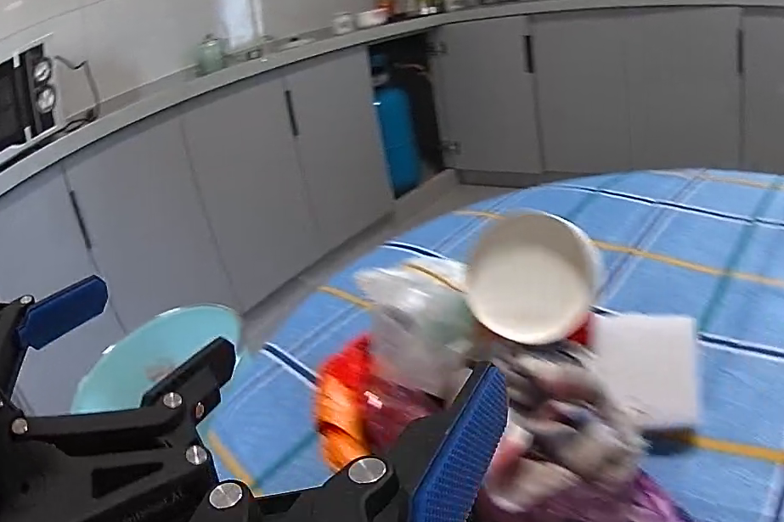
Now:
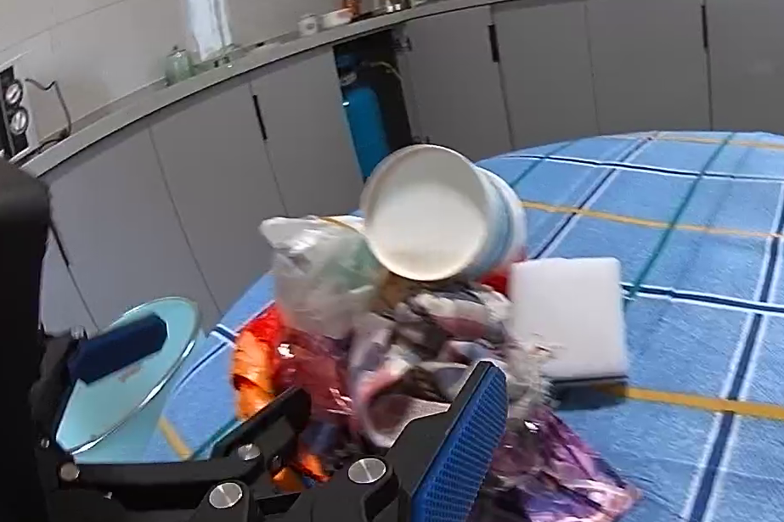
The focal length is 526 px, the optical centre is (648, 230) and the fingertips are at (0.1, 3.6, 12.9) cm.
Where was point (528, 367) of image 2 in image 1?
[628, 429]
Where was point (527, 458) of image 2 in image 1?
[612, 506]
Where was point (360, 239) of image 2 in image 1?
[461, 298]
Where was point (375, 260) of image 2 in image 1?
[475, 318]
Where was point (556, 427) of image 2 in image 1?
[637, 475]
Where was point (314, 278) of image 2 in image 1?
[418, 338]
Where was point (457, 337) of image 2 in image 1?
[558, 398]
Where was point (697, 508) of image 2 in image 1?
out of view
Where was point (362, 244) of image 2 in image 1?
[462, 303]
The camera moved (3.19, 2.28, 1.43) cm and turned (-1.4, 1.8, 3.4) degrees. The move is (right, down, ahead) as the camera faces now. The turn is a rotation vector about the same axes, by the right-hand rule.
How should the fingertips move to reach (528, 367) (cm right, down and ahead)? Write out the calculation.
In image 1: (628, 429)
Lens distortion: small
Corrected for the turn = (628, 429) rotated by (1.4, -1.8, -3.4) degrees = (623, 416)
Disparity in x = 623 - 528 = 95 px
Pixels from centre = 623 - 648 = -25 px
Depth = (focal length · move right - pixels from centre · move ahead) / disparity = (526 · 3.19 - (-25) · 1.43) / 95 = (1677.94 - (-35.75)) / 95 = 1713.69 / 95 = 18.0 cm
Right of the camera ≈ -4.3 cm
Down from the camera ≈ 4.9 cm
Offset = (right, down, depth) - fingertips = (-4.3, 4.9, 18.0) - (0.1, 3.6, 12.9) = (-4.4, 1.3, 5.1) cm
Would closing now pinch that exact spot? no
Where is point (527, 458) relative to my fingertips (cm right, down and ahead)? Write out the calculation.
In image 1: (612, 506)
Lens distortion: too large to triangulate
Estimated depth ≈ 17.0 cm
Right of the camera ≈ -4.3 cm
Down from the camera ≈ 8.1 cm
Offset = (right, down, depth) - fingertips = (-4.3, 8.1, 17.0) - (0.1, 3.6, 12.9) = (-4.4, 4.5, 4.1) cm
Would closing now pinch that exact spot? no
